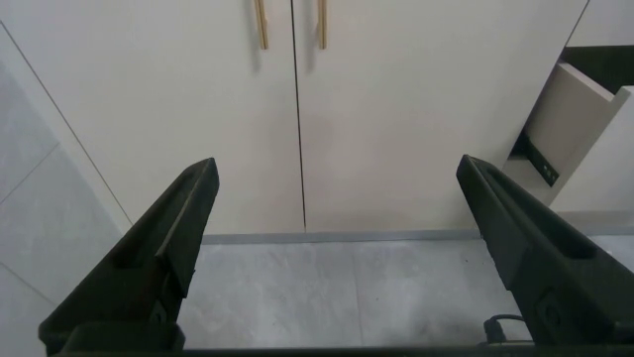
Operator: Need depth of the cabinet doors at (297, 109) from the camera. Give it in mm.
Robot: 523 mm
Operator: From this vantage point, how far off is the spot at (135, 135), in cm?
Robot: 55.2 cm
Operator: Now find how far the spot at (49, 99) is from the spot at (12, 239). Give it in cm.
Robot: 22.2 cm
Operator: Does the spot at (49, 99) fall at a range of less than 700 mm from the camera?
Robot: Yes
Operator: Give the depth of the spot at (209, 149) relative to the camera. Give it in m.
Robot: 0.574 m
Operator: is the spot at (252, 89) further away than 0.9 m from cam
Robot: No
